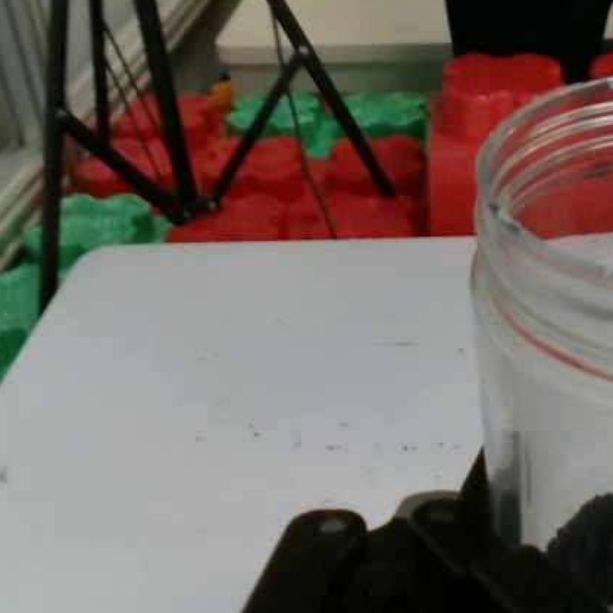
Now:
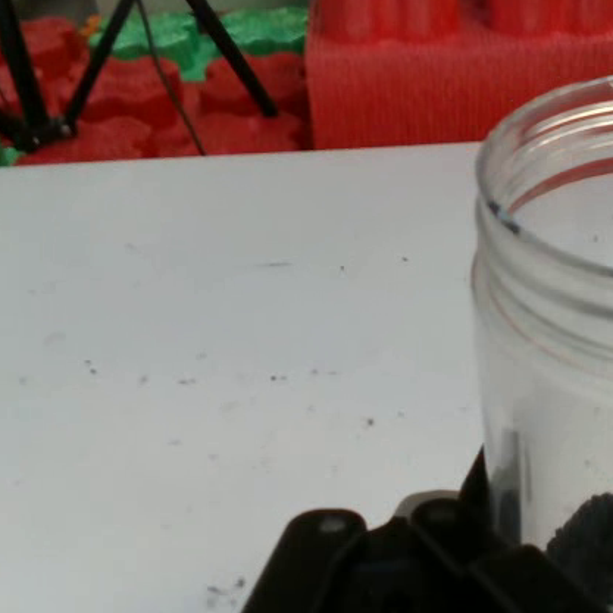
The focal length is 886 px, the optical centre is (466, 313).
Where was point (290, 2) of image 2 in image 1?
[404, 86]
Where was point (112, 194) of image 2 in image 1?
[261, 272]
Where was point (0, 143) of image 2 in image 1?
[151, 212]
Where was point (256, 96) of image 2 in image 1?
[376, 177]
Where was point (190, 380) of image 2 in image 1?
[334, 445]
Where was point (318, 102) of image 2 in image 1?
[436, 192]
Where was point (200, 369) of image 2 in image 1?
[342, 436]
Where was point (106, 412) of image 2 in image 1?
[267, 470]
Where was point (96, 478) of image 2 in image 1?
[262, 528]
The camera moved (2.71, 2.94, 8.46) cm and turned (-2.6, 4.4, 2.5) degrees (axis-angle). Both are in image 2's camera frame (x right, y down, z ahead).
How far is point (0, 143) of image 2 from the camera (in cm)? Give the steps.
Same point in image 1: (151, 212)
Lens distortion: too large to triangulate
Estimated depth: about 90.5 cm
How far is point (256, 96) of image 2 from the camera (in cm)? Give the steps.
Same point in image 1: (376, 177)
Lens distortion: small
Corrected for the turn = (376, 177) rotated by (2.6, -4.4, -2.5) degrees = (299, 139)
Parallax in x = 299 - 256 = 43 px
Pixels from centre = 299 - 466 = -167 px
Depth = (focal length * move right - pixels from centre * move ahead) / parallax = (886 * 2.71 - (-167) * 8.46) / 43 = (2401.06 - (-1412.82)) / 43 = 3813.88 / 43 = 88.7 cm
